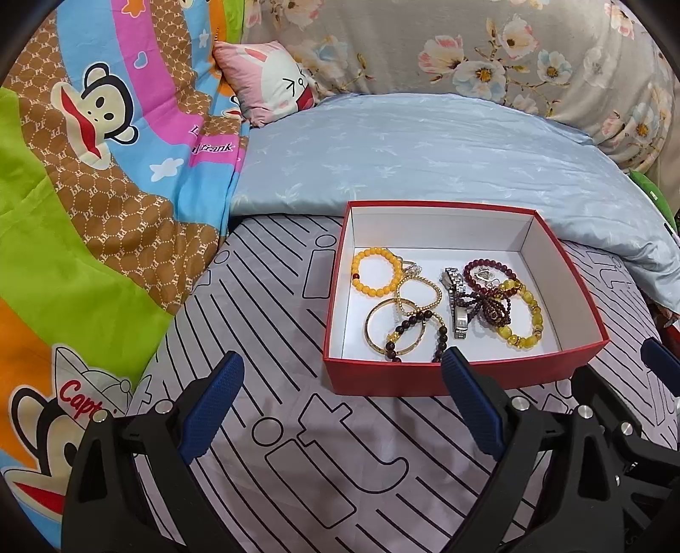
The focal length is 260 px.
camera distance: pixel column 421, row 448 less than pixel column 332, row 172?
Answer: yes
Which is at less depth: pixel column 440, row 152 or pixel column 205, row 270?
Answer: pixel column 205, row 270
Between pixel column 332, row 172 and pixel column 421, row 448, how far is it in m? Roughly is fine. Number only.
Answer: 0.38
the depth at pixel column 136, row 237 in m? Roughly is fine. Number only.
Answer: 0.27
Tell me whether pixel column 335, row 287 is closer to the camera than pixel column 163, row 415.
Answer: no
